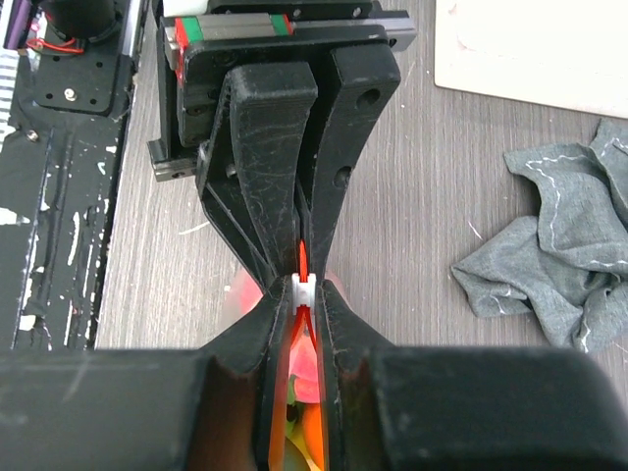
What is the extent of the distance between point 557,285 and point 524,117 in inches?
7.83

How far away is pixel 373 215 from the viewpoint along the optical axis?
406mm

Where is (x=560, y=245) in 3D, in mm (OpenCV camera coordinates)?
(261, 6, 396)

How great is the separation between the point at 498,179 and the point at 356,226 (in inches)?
7.01

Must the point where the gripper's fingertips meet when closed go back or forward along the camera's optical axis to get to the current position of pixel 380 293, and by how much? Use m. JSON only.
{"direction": "forward", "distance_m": 0.245}

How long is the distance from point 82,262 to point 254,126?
32.6 centimetres

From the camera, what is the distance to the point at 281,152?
11.7 cm

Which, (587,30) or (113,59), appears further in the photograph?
(587,30)

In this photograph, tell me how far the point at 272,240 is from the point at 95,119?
13.09 inches

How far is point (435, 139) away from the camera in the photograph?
43.1 centimetres

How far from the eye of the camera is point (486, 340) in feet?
1.323

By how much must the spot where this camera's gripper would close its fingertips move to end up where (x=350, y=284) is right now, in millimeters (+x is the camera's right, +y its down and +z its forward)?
(45, 27, 242)

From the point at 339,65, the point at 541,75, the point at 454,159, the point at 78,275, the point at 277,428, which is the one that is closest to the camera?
the point at 277,428

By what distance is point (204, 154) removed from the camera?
0.479 ft

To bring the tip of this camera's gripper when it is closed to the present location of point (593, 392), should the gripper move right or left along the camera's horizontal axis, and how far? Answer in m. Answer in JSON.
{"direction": "right", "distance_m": 0.026}

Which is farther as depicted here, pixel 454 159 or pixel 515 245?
pixel 454 159

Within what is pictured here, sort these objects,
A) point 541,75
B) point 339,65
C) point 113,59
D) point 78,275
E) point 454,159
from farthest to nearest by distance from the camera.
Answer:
1. point 541,75
2. point 454,159
3. point 113,59
4. point 78,275
5. point 339,65

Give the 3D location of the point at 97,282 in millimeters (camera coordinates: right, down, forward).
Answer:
(-197, 39, 358)

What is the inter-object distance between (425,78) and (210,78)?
0.401 m

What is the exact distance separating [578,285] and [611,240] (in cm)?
5.7

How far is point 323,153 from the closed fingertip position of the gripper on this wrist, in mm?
52

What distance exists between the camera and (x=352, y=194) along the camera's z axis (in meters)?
0.407

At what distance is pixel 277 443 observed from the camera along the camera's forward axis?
0.075 metres

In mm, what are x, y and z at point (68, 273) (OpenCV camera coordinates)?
(-223, 31, 354)

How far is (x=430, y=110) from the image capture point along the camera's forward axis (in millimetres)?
436

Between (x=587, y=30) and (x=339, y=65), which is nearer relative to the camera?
(x=339, y=65)

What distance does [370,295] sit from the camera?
393mm
